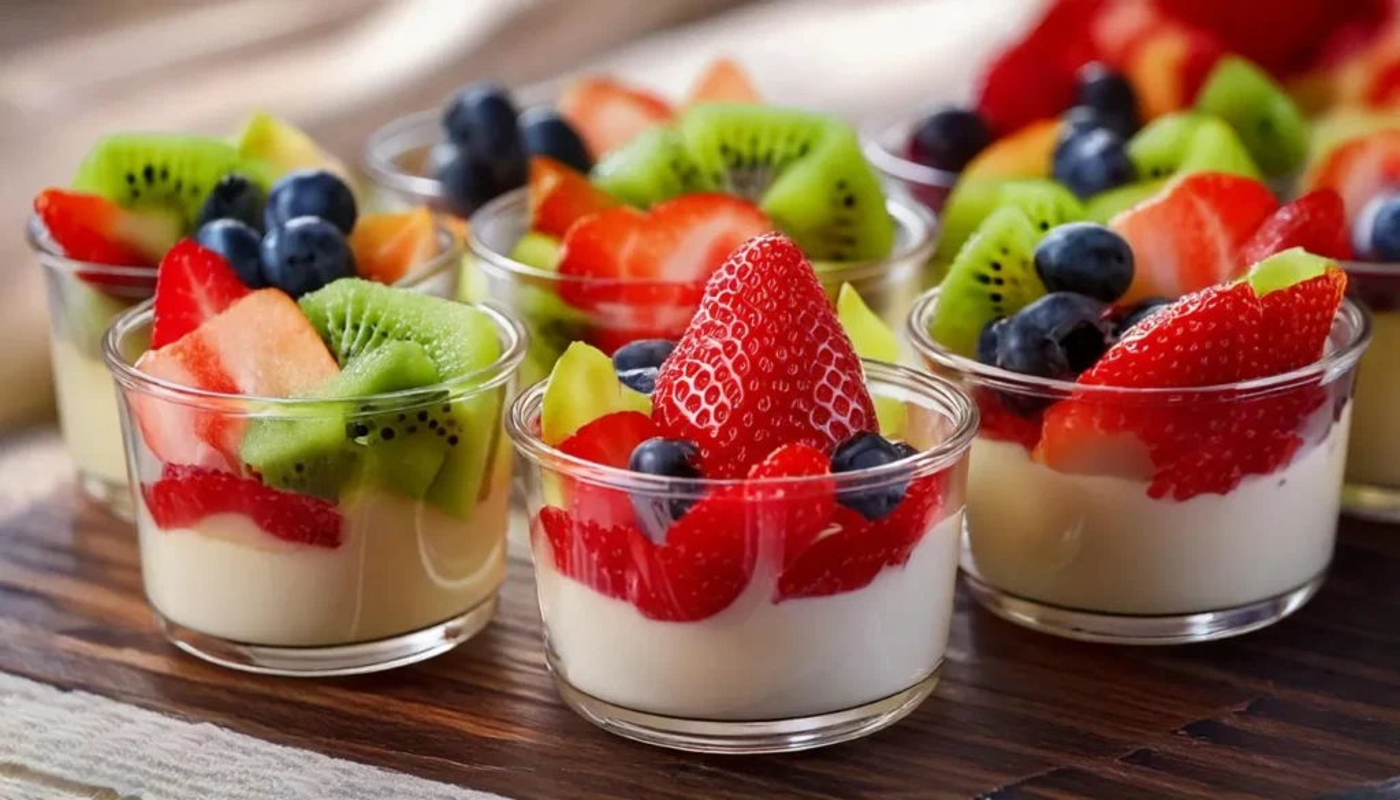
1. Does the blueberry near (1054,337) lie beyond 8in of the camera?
Yes
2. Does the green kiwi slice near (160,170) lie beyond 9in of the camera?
Yes
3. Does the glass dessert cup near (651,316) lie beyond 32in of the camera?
No
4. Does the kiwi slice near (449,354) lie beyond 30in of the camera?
No
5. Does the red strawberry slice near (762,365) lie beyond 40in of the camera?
No
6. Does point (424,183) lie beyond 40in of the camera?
No
